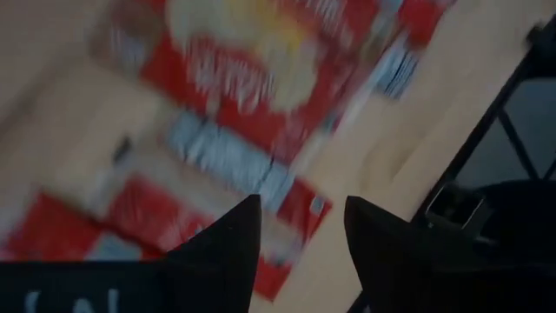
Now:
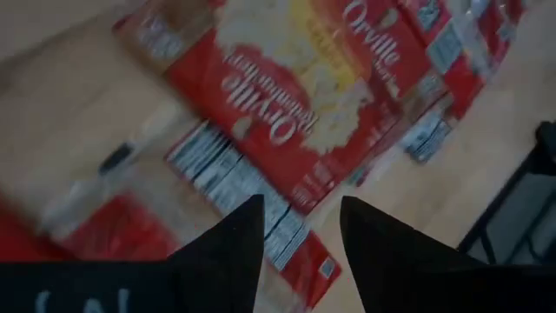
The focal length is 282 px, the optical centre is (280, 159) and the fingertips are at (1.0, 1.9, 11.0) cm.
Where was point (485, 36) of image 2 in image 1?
out of view
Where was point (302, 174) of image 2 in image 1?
[276, 132]
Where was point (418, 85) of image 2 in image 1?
[370, 28]
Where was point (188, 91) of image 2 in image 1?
[162, 87]
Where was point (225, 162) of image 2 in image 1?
[207, 135]
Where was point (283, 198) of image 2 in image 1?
[265, 154]
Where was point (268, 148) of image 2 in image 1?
[240, 116]
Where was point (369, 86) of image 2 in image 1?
[320, 43]
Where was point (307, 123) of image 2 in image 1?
[268, 88]
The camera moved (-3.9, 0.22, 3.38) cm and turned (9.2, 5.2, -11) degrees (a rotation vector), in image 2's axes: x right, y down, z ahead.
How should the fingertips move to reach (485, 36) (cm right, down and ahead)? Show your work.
Same point in image 1: out of view, so can't triangulate
Depth by eye ≈ 25.2 cm
Right of the camera ≈ 18.6 cm
Down from the camera ≈ -11.2 cm
Offset = (right, down, depth) − fingertips = (18.6, -11.2, 25.2) − (1.0, 1.9, 11.0) = (17.6, -13.1, 14.2) cm
Is that point where the fingertips would close? no
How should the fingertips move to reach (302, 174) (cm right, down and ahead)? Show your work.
Same point in image 1: (276, 132)
Lens distortion: small
With the camera's turn undone = (276, 132) rotated by (-9.2, -5.2, 11) degrees = (251, 174)
Disparity in x = 251 − 302 = -51 px
Pixels from centre = 251 − 280 = -29 px
Depth = (focal length × move right − pixels from centre × move ahead) ÷ disparity = (282 × (-3.9) − (-29) × 3.38) ÷ (-51) = (-1099.8 − (-98.02)) ÷ (-51) = -1001.78 ÷ (-51) = 19.6 cm
Right of the camera = (x − centre x) × depth ÷ focal length = (302 − 280) × 19.6 ÷ 282 = 1.5 cm
Down from the camera = (y − centre y) × depth ÷ focal length = (174 − 159) × 19.6 ÷ 282 = 1.0 cm
Offset = (right, down, depth) − fingertips = (1.5, 1.0, 19.6) − (1.0, 1.9, 11.0) = (0.5, -0.9, 8.6) cm
Is that point where the fingertips would close? no
